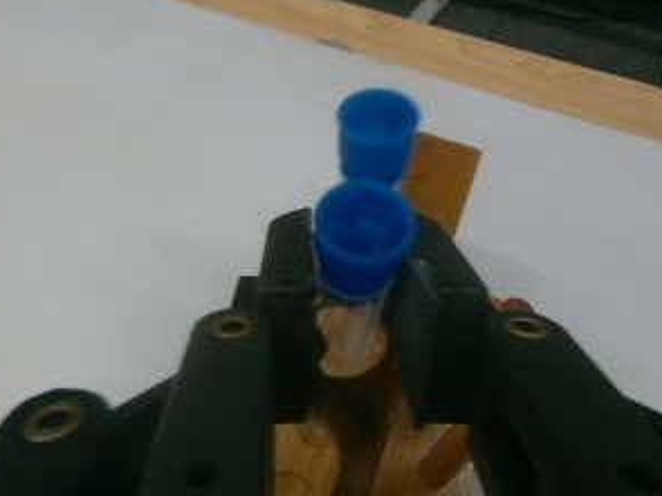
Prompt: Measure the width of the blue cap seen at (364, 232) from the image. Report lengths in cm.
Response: 1.6 centimeters

